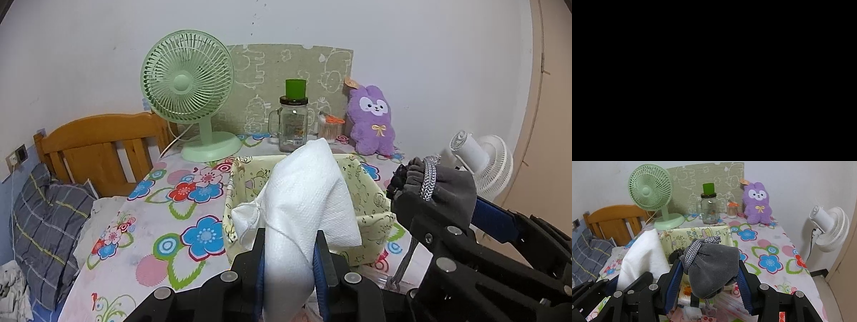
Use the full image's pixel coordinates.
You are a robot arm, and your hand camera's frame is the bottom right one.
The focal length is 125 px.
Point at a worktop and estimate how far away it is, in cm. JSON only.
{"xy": [770, 274], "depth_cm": 29.8}
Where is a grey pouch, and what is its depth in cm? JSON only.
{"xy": [713, 266], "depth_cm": 10.0}
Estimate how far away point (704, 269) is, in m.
0.099
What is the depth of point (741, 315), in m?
0.215
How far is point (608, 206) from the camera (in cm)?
75.2
